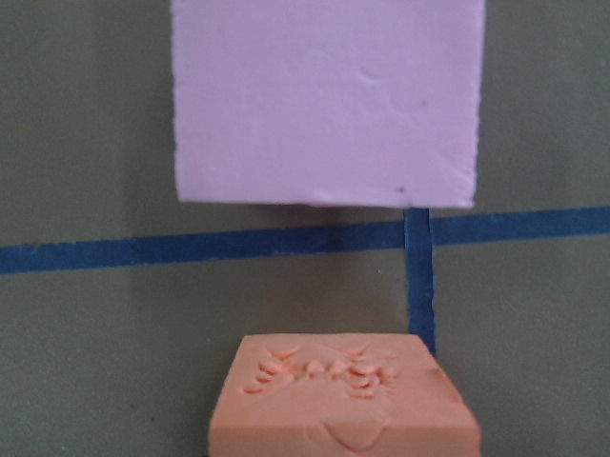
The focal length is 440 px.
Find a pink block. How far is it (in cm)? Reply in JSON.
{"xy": [315, 102], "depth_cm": 9.0}
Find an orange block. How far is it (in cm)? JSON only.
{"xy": [346, 394], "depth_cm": 11.4}
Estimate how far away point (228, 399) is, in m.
0.112
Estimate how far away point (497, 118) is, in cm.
14.9
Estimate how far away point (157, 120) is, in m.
0.147
